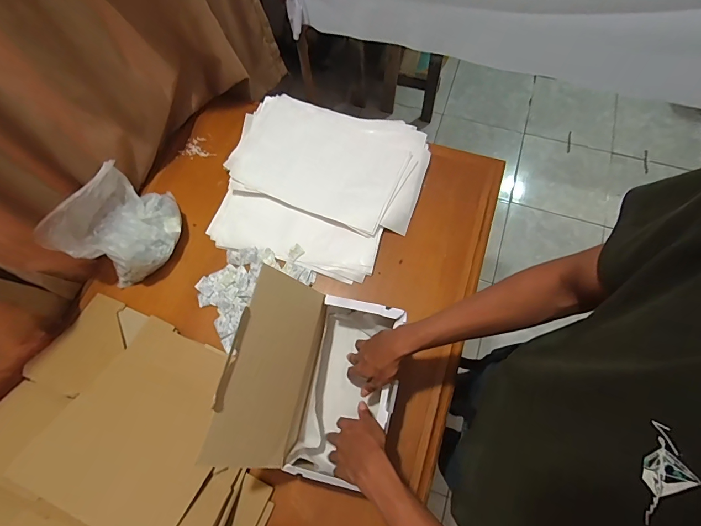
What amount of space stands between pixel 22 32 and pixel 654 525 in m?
0.87

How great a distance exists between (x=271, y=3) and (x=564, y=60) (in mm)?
1190

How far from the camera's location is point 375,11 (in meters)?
0.96

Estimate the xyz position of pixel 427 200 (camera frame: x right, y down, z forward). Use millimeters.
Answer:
(174, -141, 829)

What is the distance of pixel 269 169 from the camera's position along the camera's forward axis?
832 mm

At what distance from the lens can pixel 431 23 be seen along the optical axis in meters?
0.95

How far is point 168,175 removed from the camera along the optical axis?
2.895 ft

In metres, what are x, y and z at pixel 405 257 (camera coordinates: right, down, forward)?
(0.116, -0.011, 0.776)

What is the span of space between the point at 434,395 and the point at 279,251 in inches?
16.66

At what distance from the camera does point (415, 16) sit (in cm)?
95.0

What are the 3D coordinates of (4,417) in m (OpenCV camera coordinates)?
(-0.585, 0.262, 0.623)

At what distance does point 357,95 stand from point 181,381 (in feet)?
4.92

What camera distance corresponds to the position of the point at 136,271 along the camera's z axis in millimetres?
740

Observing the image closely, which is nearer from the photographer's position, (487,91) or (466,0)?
(466,0)

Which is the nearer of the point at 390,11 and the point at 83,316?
the point at 83,316

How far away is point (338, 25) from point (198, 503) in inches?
45.38

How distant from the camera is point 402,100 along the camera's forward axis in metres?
1.80

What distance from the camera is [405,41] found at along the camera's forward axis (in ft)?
3.36

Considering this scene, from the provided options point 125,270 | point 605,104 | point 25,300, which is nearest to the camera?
point 25,300

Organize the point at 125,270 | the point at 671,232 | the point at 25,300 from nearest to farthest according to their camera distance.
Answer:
the point at 671,232 → the point at 25,300 → the point at 125,270

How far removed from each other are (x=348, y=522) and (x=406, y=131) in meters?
0.80

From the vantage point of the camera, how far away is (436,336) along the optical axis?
0.51 meters

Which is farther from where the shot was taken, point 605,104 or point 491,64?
point 605,104
